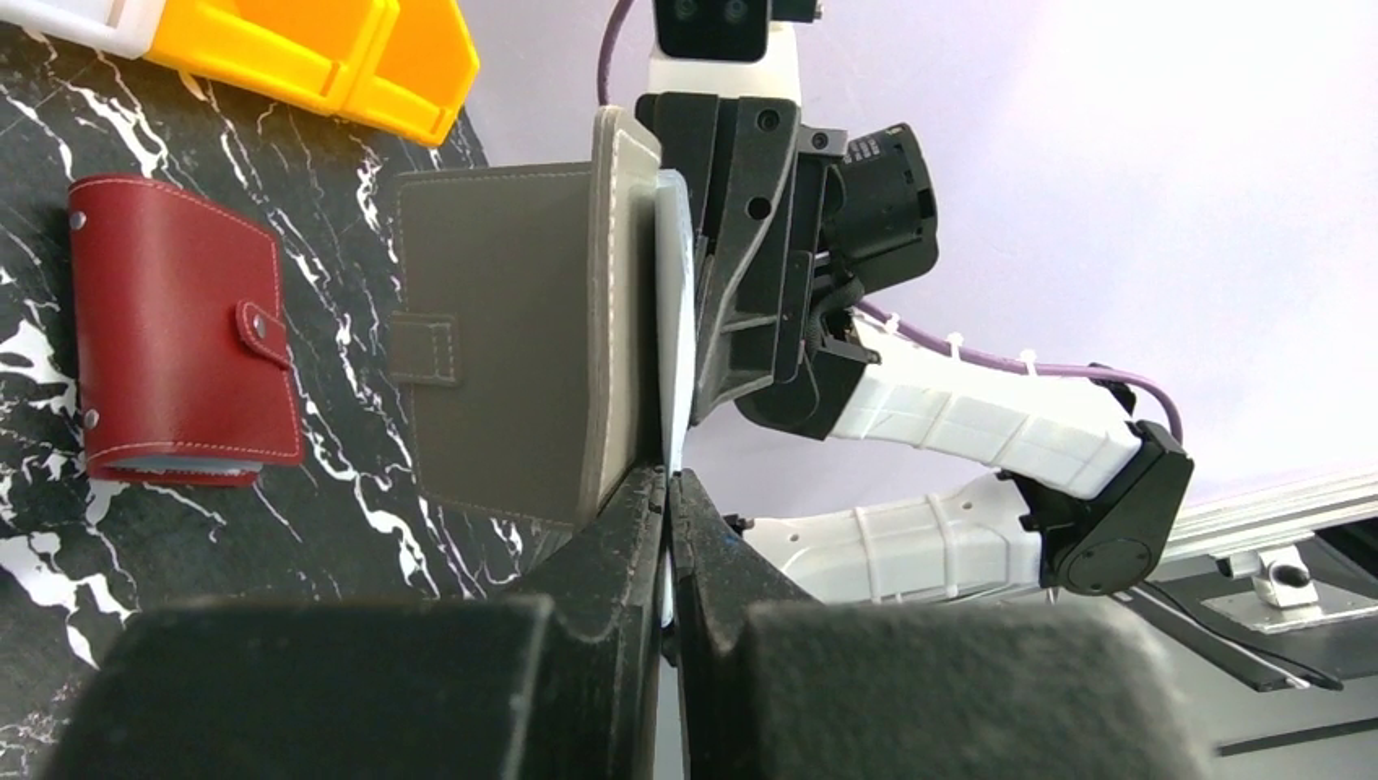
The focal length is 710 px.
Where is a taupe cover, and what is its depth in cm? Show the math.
Location: (524, 324)
Endpoints: (522, 515), (524, 166)
Apparent size = √((524 - 522)² + (515 - 166)²) = 349 px
Physical size ≈ 6.9 cm
Distance from the camera = focal length × physical size / apparent size = 710 × 6.9 / 349 = 14.0 cm
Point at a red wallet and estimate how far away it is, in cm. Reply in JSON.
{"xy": [184, 361], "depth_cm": 24.3}
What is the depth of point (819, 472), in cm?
79.9
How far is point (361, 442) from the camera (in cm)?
37.2
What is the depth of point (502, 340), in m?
0.141
